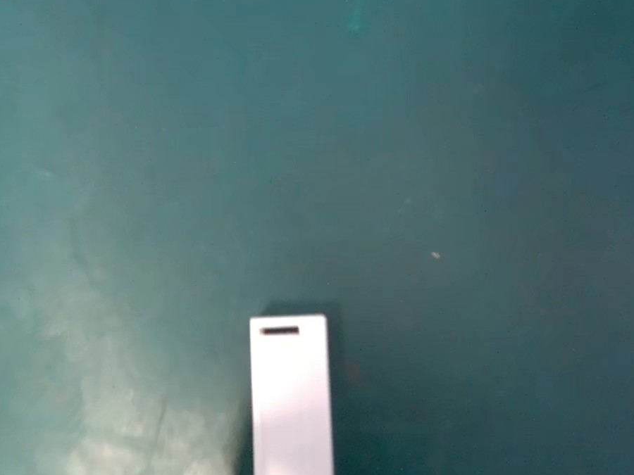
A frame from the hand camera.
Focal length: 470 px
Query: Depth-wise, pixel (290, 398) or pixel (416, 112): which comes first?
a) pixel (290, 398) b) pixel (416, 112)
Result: a
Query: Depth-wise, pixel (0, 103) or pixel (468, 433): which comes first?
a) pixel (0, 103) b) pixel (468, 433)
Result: b
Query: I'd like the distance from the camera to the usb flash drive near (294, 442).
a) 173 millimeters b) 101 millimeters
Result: b
